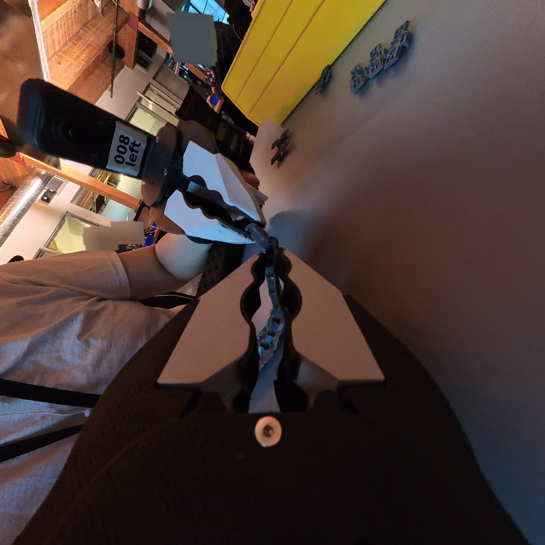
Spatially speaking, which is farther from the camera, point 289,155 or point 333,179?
point 289,155

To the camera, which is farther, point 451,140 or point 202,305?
point 451,140

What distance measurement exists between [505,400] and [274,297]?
10.6 centimetres

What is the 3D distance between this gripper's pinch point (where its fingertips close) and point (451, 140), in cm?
11.6

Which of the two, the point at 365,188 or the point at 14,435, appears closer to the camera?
the point at 365,188

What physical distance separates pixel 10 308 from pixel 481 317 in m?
0.456

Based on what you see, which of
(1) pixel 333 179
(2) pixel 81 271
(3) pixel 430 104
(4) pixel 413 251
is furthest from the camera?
(2) pixel 81 271

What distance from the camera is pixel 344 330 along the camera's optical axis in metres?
0.080

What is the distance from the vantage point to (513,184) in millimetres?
92

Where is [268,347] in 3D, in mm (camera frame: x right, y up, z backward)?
(-3, -54, -167)

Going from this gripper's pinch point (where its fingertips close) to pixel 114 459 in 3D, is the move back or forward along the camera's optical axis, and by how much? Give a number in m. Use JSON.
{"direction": "back", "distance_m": 0.107}

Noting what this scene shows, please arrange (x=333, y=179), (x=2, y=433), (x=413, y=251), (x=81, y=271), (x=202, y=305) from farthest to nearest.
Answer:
1. (x=81, y=271)
2. (x=2, y=433)
3. (x=333, y=179)
4. (x=413, y=251)
5. (x=202, y=305)

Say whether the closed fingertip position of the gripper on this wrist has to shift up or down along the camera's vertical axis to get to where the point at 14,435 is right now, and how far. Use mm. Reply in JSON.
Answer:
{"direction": "down", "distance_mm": 184}

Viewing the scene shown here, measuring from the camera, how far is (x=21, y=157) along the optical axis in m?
3.540

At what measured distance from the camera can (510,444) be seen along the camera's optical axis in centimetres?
6.9

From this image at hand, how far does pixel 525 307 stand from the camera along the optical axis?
77 millimetres

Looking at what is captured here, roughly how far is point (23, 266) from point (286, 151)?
417 mm

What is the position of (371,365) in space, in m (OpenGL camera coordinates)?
(0.030, -0.028, -0.068)

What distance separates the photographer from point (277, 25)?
0.259m

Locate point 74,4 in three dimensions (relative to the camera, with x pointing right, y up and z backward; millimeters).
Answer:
(-2977, 4029, -3433)

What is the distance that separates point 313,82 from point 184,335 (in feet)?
1.224

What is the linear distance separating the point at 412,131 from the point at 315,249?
0.097m

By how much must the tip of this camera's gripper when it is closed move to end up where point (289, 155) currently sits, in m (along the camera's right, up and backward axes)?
(0.024, 0.140, -0.147)

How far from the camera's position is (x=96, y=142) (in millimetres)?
182

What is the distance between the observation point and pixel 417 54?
167 millimetres

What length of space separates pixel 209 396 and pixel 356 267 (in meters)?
0.112

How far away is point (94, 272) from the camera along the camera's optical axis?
37.3 cm
